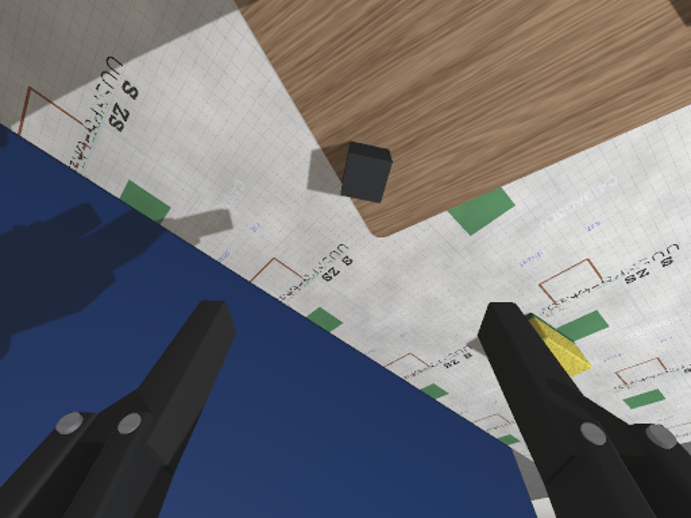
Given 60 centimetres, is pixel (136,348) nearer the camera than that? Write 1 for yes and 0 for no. 1
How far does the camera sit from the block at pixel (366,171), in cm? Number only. 22
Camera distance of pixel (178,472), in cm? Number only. 24
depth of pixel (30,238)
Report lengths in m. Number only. 0.27
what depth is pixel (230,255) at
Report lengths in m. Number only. 0.31
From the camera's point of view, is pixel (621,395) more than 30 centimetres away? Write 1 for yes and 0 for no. 1
